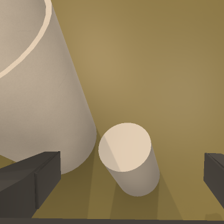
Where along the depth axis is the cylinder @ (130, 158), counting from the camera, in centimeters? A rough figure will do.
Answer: Approximately 14 centimetres
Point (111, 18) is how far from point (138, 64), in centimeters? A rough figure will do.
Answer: Approximately 8 centimetres
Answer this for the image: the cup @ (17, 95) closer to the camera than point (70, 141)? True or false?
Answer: True
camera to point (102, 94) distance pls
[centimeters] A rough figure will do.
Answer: Approximately 24 centimetres
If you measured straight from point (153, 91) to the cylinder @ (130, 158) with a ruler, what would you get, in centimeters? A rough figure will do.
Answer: Approximately 10 centimetres
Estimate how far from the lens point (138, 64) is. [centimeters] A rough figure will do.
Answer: Approximately 25 centimetres
